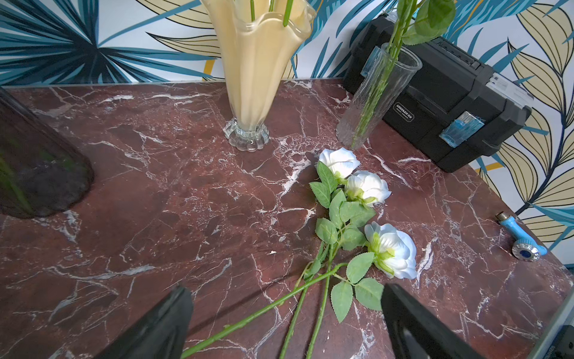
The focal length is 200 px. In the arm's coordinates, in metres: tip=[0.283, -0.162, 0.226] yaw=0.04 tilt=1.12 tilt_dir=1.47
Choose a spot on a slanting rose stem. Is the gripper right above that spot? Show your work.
Slanting rose stem: pixel (240, 324)
Going straight down, the gripper lands at: (241, 320)
Offset right in the picture ≈ -0.001 m
Offset up in the picture ≈ -0.004 m
Picture right, in the arm's axes = (cos(yaw), sin(yaw)) = (cos(0.04), sin(0.04)) = (0.999, 0.040)
Picture up, in the arm's axes = (-sin(yaw), cos(yaw)) = (-0.040, 0.999)
Move = offset right × picture right + offset up × picture up = -0.001 × (0.999, 0.040) + (-0.004) × (-0.040, 0.999) = (-0.001, -0.004) m
New position = tip + move = (0.283, -0.162) + (-0.001, -0.004) = (0.282, -0.166) m
Distance to move = √((-0.001)² + (-0.004)²) = 0.004 m
Lined up (within 0.02 m)? 0.004 < 0.02, so yes
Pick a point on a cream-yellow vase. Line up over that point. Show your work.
Cream-yellow vase: pixel (260, 44)
Going straight down, the gripper lands at: (241, 320)
Offset right in the picture ≈ -0.030 m, ignoring height (the point only appears right of the landing spot because of the viewpoint)
Offset up in the picture ≈ 0.246 m
Picture right, in the arm's axes = (cos(yaw), sin(yaw)) = (cos(0.04), sin(0.04)) = (0.999, 0.040)
Picture up, in the arm's axes = (-sin(yaw), cos(yaw)) = (-0.040, 0.999)
Move = offset right × picture right + offset up × picture up = -0.030 × (0.999, 0.040) + 0.246 × (-0.040, 0.999) = (-0.040, 0.245) m
New position = tip + move = (0.283, -0.162) + (-0.040, 0.245) = (0.243, 0.083) m
Distance to move = √((-0.040)² + 0.245²) = 0.248 m
Lined up before the move (within 0.02 m)? 0.248 ≥ 0.02, so no
